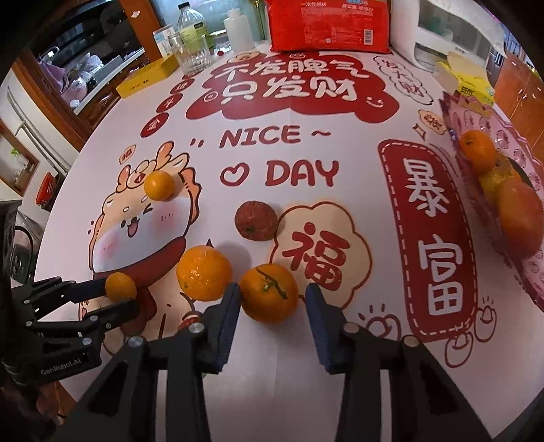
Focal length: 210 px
**camera to the bigger orange at (x=204, y=273) distance pls
Tell me briefly.**
Roughly 12.6 cm from the viewpoint.

**Measure the straight-line distance from the dark red fruit at (x=256, y=220) to the stemmed orange mandarin at (x=268, y=292). Tell me briefly.**
5.4 cm

**Along the viewing direction, how far away is the yellow box at (x=146, y=75)? Answer in a sentence.**
It's 35.0 cm away.

